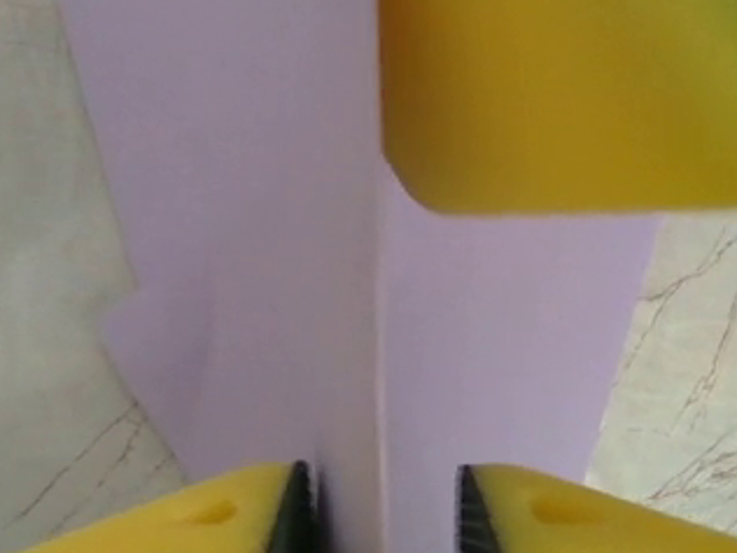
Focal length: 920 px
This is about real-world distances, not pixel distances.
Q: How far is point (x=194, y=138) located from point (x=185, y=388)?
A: That's roughly 0.035 metres.
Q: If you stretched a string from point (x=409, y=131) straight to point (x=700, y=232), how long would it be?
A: Somewhere around 0.107 metres.
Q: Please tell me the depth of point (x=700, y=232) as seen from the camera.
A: Looks like 0.161 metres.
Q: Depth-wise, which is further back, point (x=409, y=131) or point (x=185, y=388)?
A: Point (x=185, y=388) is the farther one.
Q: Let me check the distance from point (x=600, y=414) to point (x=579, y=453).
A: I get 0.007 metres.
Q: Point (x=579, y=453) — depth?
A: Its depth is about 0.142 metres.
